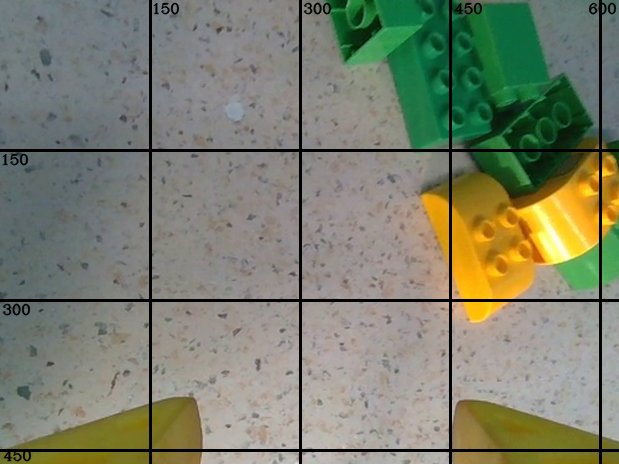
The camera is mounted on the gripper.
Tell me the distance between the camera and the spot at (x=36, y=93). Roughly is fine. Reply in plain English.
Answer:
The distance from the camera to the spot at (x=36, y=93) is 16 cm.
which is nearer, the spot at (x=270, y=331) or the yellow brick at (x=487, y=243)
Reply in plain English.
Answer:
Between the spot at (x=270, y=331) and the yellow brick at (x=487, y=243), the one that comes first in depth is the spot at (x=270, y=331).
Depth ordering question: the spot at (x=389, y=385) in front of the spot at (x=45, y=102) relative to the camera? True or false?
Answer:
false
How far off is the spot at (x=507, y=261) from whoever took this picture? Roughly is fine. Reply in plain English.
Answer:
The spot at (x=507, y=261) lies at roughly 20 cm from the camera.
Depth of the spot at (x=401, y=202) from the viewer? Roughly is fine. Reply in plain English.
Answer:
From the lens, the spot at (x=401, y=202) is about 21 cm away.
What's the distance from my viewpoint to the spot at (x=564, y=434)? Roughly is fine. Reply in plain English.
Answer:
The scene depth at the spot at (x=564, y=434) is 7 cm.
